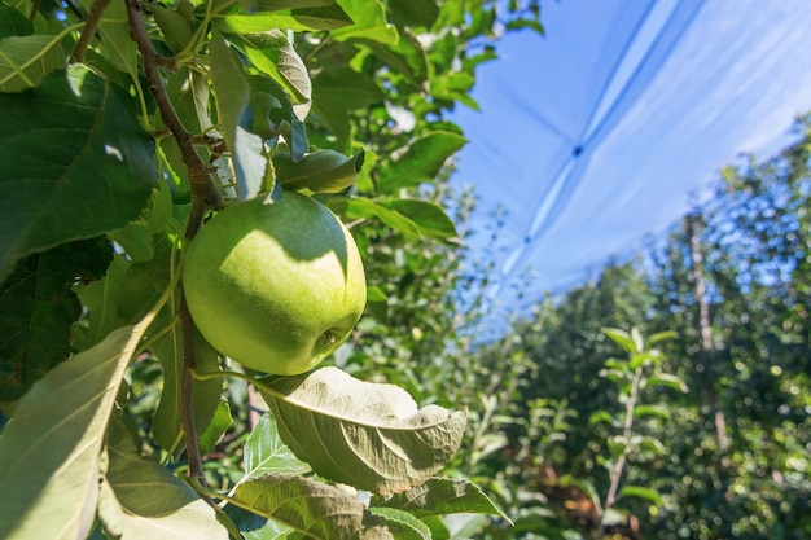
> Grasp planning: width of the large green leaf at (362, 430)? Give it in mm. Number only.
45
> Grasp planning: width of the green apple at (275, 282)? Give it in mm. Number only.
74
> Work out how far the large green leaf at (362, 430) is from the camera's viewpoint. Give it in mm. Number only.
330
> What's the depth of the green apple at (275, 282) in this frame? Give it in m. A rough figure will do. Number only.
0.30
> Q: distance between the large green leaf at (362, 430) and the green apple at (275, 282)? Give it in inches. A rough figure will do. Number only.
3
